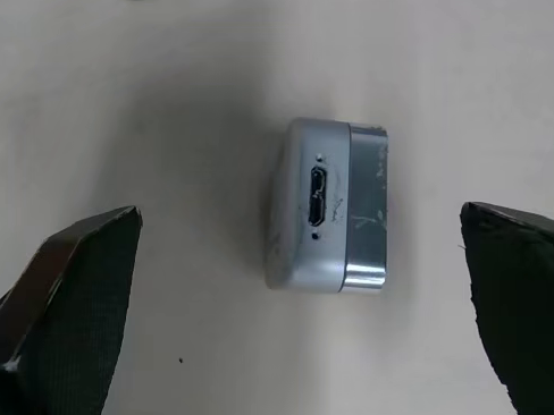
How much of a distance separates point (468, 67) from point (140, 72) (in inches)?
4.74

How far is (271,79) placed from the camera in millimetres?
156

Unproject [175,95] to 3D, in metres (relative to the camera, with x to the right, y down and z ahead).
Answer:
(-0.034, -0.038, 0.149)

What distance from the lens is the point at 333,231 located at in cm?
11.4

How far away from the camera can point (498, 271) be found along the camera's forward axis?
8.4 cm

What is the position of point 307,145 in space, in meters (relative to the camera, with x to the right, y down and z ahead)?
(0.008, -0.016, 0.118)

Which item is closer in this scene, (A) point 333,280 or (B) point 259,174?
(A) point 333,280

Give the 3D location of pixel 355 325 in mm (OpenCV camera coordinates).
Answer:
(24, 36, 139)

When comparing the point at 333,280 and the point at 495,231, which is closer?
the point at 495,231

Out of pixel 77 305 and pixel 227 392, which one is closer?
pixel 77 305

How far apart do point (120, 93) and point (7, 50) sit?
0.131ft

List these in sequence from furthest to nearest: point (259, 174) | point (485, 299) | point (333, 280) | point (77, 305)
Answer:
point (259, 174), point (333, 280), point (485, 299), point (77, 305)

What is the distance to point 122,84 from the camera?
14.6cm

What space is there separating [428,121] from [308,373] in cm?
9.5

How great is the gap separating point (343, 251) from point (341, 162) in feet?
0.08

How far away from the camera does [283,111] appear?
0.506 feet

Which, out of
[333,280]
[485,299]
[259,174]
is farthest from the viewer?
[259,174]

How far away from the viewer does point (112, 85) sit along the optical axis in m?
0.14

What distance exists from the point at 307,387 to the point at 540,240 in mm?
84

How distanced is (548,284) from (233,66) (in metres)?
0.12

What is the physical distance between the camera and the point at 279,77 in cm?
15.7

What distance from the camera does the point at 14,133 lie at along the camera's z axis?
0.443 feet

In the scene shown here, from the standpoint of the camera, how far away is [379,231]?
11.7 cm
